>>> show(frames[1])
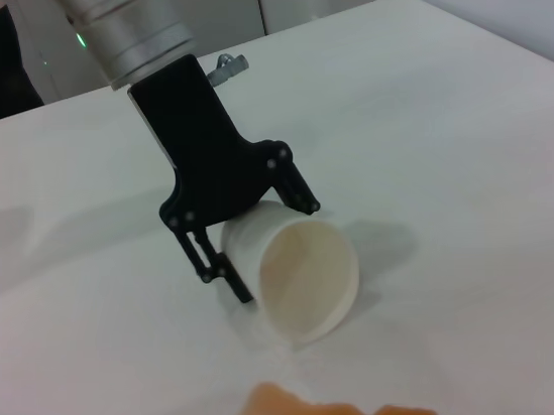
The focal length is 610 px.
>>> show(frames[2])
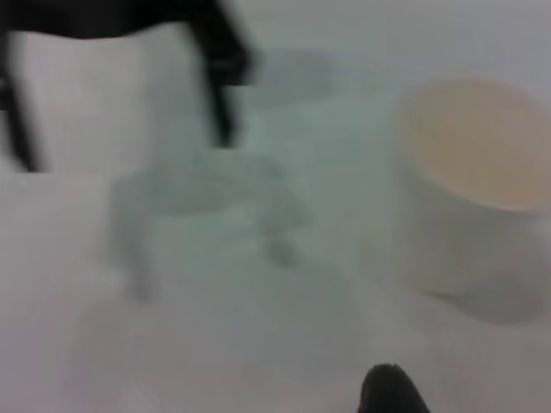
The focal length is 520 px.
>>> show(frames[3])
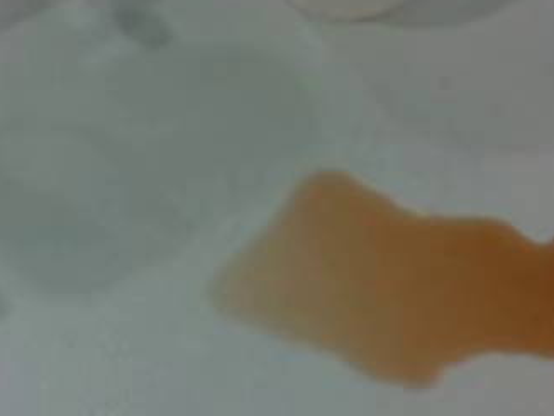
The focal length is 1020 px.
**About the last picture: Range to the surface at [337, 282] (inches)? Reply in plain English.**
11.0 inches, roughly.

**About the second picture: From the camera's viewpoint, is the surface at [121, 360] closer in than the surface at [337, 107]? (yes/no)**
yes

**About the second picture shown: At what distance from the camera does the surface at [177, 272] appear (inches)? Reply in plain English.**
Its depth is about 10.4 inches.

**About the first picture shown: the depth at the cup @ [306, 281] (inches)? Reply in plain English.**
Roughly 15.4 inches from the viewpoint.

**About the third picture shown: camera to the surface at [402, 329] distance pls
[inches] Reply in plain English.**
10.6 inches, roughly.

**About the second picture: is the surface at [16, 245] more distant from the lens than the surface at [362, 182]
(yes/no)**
no

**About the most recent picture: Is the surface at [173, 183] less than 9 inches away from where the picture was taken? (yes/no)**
no

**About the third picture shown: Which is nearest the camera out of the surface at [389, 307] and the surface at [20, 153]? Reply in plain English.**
Pretty sure it's the surface at [389, 307].

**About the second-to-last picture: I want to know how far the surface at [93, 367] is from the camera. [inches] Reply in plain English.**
Maybe 9.2 inches.

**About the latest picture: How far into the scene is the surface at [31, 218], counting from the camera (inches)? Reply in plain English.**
That's 11.8 inches.

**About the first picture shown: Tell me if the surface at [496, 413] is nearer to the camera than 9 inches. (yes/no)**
no

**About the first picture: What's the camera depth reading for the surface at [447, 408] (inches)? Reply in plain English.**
It's roughly 13.0 inches from the lens.

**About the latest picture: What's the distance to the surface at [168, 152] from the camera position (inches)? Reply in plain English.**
Around 12.4 inches.

